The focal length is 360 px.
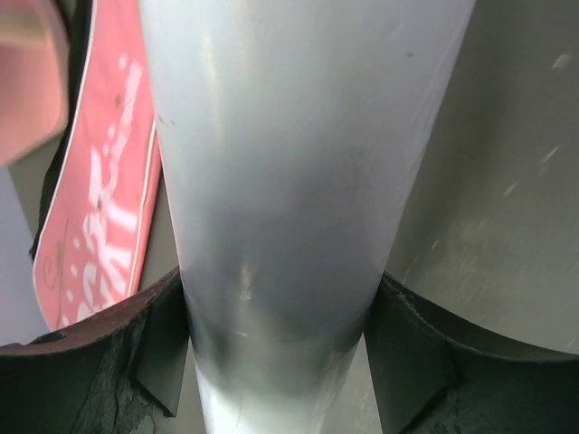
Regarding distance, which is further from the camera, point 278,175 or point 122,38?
point 122,38

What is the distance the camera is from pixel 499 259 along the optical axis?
0.637 ft

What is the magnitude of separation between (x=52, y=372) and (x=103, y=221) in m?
0.411

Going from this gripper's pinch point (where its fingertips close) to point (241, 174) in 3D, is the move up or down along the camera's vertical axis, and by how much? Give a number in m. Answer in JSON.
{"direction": "up", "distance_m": 0.030}

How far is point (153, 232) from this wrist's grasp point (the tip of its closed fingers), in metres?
0.290

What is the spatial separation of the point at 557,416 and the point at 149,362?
0.083 meters

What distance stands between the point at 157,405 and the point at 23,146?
1.743 feet

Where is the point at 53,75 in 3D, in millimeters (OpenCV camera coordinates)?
(-250, -154, 372)

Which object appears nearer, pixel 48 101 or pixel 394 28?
pixel 394 28

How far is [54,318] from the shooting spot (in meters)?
0.650

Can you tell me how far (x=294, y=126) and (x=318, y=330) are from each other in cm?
6.4

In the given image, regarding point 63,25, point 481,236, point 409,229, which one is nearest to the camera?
point 481,236

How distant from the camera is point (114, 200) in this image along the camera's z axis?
1.254 feet

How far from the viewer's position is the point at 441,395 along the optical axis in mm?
70

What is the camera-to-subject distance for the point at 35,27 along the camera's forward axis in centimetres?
34.5

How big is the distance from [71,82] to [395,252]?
0.377 m

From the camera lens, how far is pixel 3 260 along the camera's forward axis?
2.181ft

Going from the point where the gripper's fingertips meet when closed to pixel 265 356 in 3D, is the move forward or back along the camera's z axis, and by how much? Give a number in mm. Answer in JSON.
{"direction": "back", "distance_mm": 40}

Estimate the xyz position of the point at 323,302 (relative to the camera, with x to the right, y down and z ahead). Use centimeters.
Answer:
(0.9, 2.3, 9.8)

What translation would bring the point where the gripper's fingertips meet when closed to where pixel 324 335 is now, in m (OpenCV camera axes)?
(0.014, 0.015, -0.040)

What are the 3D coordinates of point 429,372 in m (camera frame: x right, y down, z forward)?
(0.030, 0.033, 0.076)

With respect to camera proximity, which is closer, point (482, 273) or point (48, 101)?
point (482, 273)

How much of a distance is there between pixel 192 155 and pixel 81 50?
355mm

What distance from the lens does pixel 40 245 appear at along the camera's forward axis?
1.937 ft

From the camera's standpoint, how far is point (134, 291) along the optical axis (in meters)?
0.449

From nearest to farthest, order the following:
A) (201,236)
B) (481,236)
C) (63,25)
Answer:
(201,236), (481,236), (63,25)

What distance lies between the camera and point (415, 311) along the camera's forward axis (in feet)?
0.305
